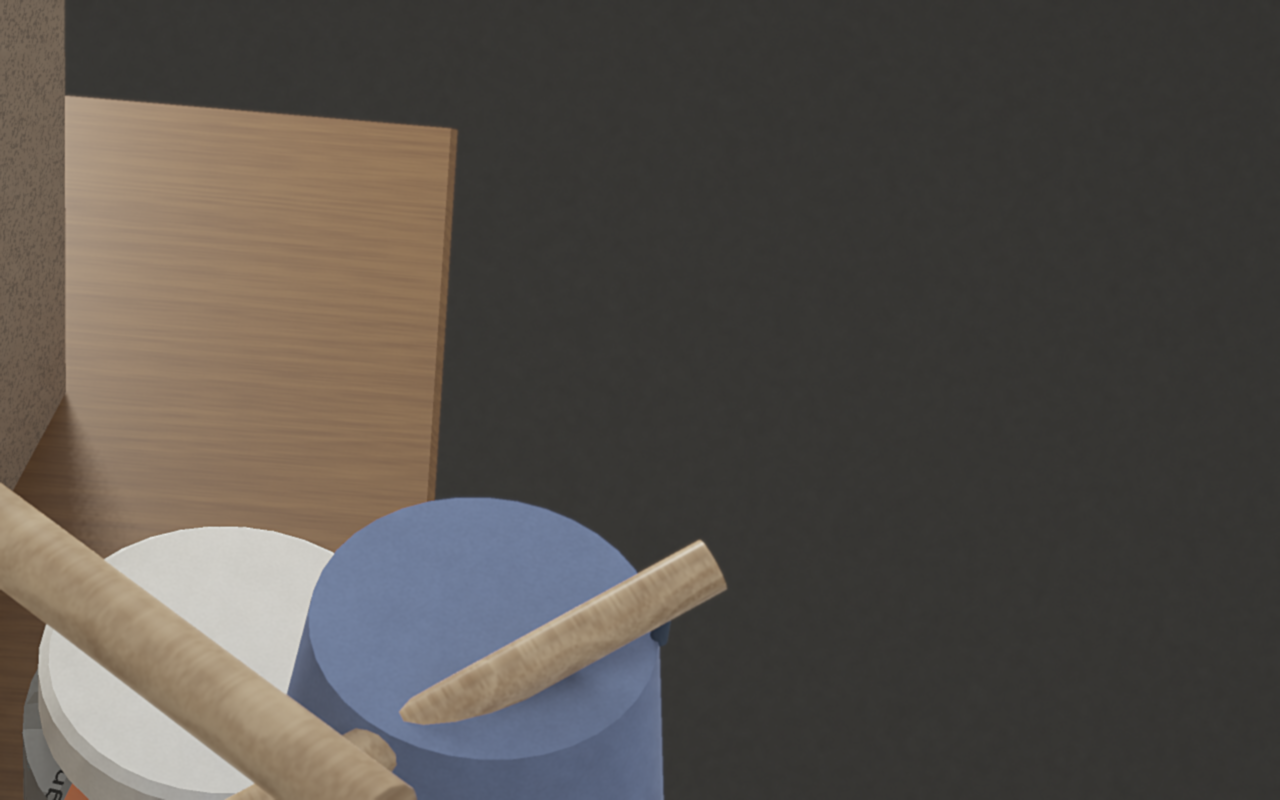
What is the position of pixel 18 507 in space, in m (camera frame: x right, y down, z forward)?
(-0.077, 0.013, 0.457)

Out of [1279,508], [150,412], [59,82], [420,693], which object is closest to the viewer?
[420,693]

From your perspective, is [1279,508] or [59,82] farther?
[1279,508]

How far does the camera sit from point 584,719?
1.903 ft

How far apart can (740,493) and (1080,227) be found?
1.063ft

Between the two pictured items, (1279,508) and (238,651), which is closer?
(238,651)

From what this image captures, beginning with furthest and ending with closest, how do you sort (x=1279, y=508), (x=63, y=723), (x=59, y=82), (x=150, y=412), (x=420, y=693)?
(x=1279, y=508) > (x=150, y=412) > (x=59, y=82) > (x=63, y=723) > (x=420, y=693)

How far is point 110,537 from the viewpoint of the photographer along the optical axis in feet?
3.006

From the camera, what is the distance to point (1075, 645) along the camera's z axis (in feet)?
6.498

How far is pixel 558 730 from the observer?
57.8 centimetres

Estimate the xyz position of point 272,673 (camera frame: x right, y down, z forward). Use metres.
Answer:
(-0.072, 0.054, 0.723)

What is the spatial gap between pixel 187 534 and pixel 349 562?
6.08 inches

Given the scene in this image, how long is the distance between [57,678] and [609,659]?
0.547 feet

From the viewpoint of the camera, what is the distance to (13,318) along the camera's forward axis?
0.886m

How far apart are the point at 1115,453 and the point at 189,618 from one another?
1.406 meters

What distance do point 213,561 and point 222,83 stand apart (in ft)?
4.989

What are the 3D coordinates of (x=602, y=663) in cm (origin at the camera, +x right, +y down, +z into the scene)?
(-0.6, 4.2, 58.9)

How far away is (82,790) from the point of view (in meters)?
0.712

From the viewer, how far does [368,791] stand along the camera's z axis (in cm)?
41.9

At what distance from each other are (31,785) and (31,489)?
20.7cm

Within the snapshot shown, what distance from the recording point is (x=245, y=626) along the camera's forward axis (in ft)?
2.397

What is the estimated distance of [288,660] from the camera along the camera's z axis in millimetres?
725

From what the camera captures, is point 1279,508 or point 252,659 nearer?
point 252,659
